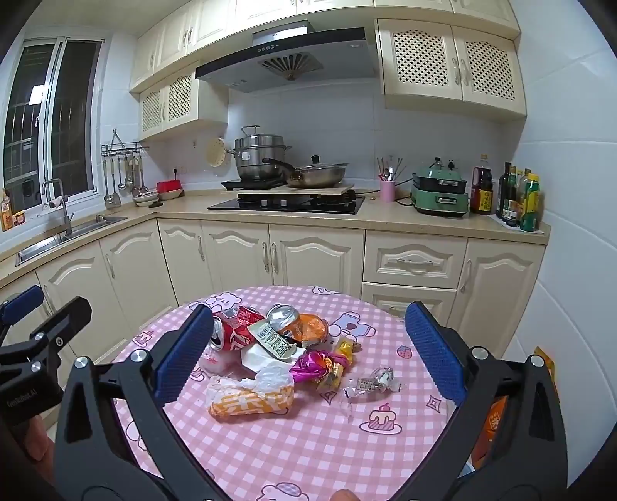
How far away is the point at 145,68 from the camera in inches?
44.01

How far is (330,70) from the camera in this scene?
111.9 cm

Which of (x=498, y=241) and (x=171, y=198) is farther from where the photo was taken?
(x=171, y=198)

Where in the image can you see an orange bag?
(492, 428)

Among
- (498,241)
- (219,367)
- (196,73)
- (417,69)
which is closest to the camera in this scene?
(219,367)

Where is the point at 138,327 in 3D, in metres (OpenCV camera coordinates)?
(-1.054, 0.552, 1.107)

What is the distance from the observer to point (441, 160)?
1160 mm

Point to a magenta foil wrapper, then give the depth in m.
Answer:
(312,364), 0.280 m

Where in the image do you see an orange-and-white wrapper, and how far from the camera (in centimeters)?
[247,399], 24.1 centimeters

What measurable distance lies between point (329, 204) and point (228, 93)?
117.9 cm

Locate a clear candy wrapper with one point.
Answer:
(372, 382)

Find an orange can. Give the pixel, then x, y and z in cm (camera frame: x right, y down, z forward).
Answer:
(297,324), at (-1.9, 13.1, 34.6)

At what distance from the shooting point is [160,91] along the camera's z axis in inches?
49.94

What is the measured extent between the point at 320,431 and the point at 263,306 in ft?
1.036

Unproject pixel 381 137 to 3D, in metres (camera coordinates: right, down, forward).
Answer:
(0.409, -0.577, 1.236)

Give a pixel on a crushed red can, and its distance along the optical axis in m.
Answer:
[231,332], 0.302 m

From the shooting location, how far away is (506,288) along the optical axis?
73.2cm

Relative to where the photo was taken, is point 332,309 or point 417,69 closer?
point 332,309

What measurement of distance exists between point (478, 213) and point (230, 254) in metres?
1.224

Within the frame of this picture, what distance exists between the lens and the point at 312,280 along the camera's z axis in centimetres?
101.1

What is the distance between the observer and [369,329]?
42.1cm

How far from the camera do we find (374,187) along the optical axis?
4.386ft

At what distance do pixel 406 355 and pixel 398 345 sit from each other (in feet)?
0.089
